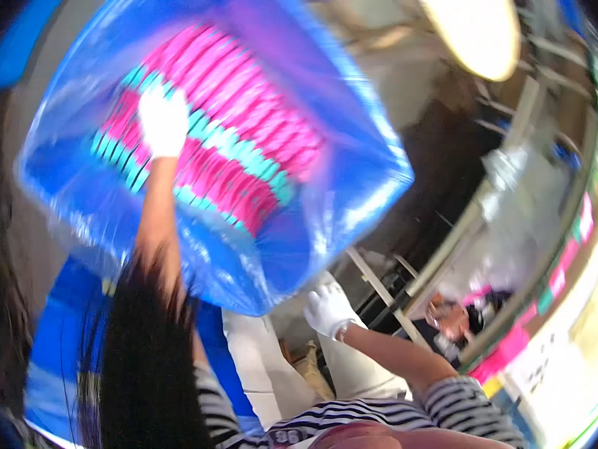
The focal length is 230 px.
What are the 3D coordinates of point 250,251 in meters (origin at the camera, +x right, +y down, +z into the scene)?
(-0.126, 0.070, 0.589)

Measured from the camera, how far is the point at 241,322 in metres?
0.515

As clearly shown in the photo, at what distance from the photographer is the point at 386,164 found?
49.2cm

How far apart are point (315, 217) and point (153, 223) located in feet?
1.160

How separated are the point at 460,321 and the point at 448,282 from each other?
0.506 feet

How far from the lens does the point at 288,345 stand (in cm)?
136.1

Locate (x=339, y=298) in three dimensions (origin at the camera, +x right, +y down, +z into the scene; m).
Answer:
(0.094, 0.171, 0.515)

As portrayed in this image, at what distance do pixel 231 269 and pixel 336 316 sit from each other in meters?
0.282

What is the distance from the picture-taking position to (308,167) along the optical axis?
0.644 metres

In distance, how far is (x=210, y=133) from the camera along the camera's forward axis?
20.84 inches

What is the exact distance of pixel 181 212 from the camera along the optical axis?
58.9cm

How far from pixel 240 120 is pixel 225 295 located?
43.7cm

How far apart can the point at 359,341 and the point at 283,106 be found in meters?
0.594

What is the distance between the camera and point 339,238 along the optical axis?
514mm

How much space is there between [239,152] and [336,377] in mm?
633

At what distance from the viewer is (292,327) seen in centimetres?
135.1

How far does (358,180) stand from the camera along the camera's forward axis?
52.6 cm

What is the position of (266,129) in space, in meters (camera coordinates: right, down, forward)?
(-0.087, -0.252, 0.578)
